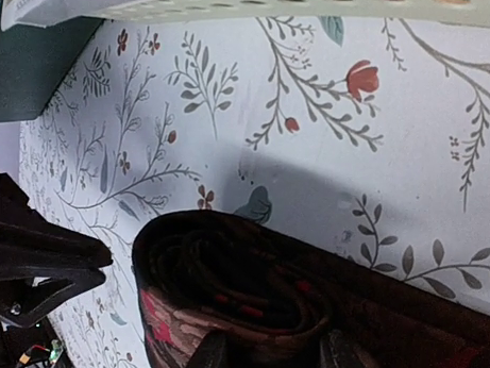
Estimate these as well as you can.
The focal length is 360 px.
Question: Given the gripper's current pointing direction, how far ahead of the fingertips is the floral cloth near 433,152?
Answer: ~2.2 cm

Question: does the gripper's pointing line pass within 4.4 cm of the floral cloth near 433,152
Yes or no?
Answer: no

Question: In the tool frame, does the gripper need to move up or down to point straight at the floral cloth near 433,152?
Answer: up

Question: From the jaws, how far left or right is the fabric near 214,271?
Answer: 1.9 cm to the left

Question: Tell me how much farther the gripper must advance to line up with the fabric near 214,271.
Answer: ~2.5 cm

